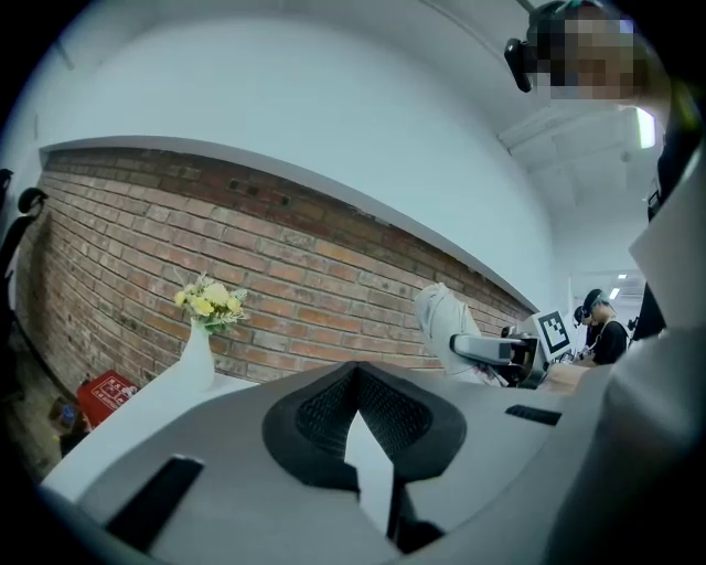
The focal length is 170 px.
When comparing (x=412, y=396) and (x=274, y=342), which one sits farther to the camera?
(x=274, y=342)

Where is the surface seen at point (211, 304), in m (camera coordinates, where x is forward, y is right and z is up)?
(0.330, -0.346, -0.053)

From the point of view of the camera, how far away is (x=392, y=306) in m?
0.642

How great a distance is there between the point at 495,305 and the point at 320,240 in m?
1.192

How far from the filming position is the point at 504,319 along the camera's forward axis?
100.1 centimetres

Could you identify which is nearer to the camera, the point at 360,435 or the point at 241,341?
the point at 360,435

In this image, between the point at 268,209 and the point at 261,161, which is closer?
the point at 261,161

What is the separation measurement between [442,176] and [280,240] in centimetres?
68.5

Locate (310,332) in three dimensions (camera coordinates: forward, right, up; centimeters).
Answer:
(53.4, -14.6, -16.9)

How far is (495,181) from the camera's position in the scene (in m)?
0.770

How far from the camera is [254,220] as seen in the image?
1.551 ft

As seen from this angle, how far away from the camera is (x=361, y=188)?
45.2 centimetres

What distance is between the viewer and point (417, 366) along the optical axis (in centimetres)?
68.8

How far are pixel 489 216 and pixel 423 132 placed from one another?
1.752ft

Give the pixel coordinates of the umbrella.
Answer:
(442, 320)

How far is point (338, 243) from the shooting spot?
0.569 meters

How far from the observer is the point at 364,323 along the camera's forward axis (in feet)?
1.971

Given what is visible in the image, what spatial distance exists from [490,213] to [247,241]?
1118 millimetres
